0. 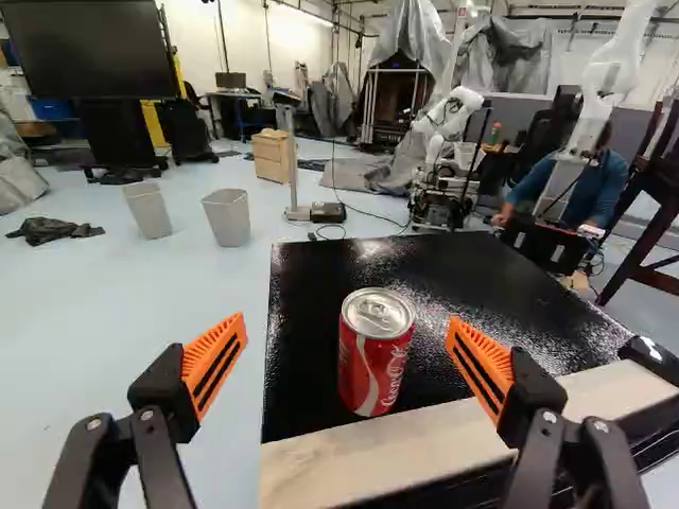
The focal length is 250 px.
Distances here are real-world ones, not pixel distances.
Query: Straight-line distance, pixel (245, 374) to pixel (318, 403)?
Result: around 1.041 metres
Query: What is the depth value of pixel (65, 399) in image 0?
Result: around 0.963 metres
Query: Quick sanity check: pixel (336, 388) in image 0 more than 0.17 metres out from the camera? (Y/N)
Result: Y
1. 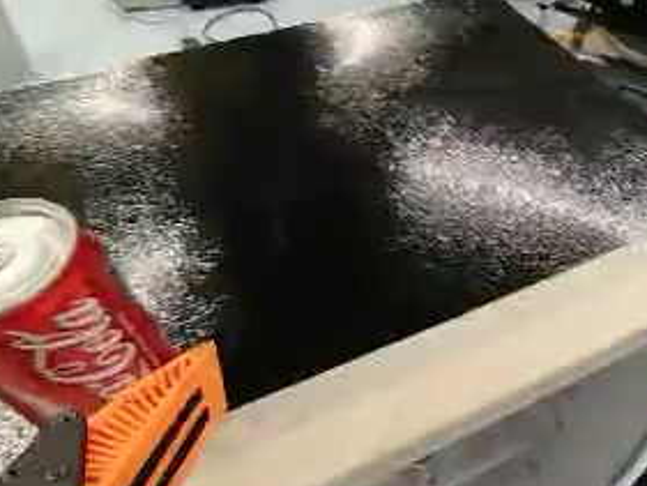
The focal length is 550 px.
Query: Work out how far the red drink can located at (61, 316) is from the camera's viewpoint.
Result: around 0.260 metres
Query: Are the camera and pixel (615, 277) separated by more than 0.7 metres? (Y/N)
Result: N
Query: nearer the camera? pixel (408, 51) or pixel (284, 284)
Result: pixel (284, 284)
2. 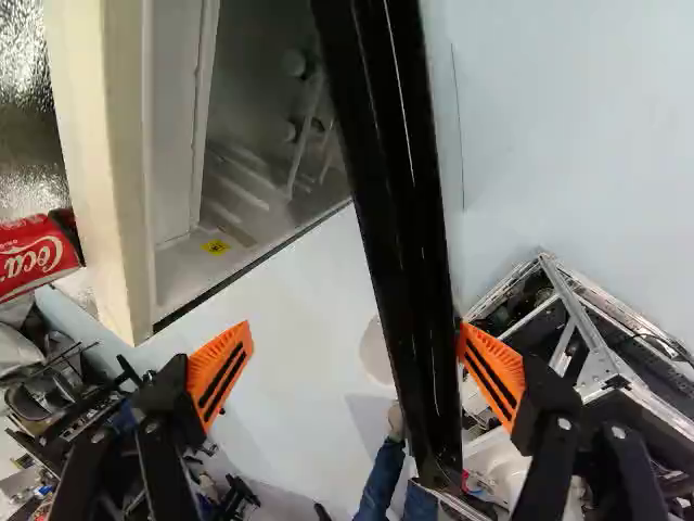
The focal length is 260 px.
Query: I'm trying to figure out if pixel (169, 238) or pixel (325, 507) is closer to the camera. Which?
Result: pixel (169, 238)
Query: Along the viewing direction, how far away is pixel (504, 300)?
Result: around 0.871 metres
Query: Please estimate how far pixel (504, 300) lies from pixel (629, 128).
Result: around 0.547 metres
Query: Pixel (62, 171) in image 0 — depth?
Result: around 3.467 metres
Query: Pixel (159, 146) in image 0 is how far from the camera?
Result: around 4.187 metres
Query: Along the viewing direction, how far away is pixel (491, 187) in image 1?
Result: around 0.342 metres
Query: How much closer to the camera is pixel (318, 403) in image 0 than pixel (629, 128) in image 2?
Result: 0.378 metres
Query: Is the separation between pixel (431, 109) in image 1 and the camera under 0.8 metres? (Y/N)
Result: Y
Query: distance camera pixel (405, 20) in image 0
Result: around 3.978 metres
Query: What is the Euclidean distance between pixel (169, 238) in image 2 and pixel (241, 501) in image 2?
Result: around 4.304 metres
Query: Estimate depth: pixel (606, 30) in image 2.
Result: around 0.560 metres
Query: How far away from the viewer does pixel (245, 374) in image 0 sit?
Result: around 1.122 metres
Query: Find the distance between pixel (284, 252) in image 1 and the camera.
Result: around 0.333 metres
